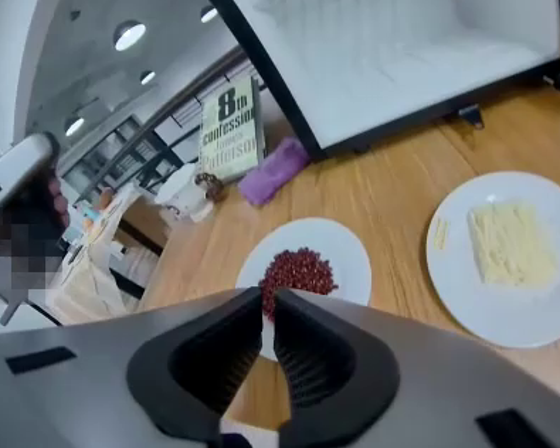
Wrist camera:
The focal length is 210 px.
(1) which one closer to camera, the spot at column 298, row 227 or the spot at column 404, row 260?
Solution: the spot at column 404, row 260
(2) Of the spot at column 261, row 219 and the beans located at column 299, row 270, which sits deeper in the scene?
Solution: the spot at column 261, row 219
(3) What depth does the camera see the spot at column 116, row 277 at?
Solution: 1.033 m
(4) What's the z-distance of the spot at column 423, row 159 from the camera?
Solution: 0.231 m
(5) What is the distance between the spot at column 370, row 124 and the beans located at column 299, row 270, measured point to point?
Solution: 0.197 m
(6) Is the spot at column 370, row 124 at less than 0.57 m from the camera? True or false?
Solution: true
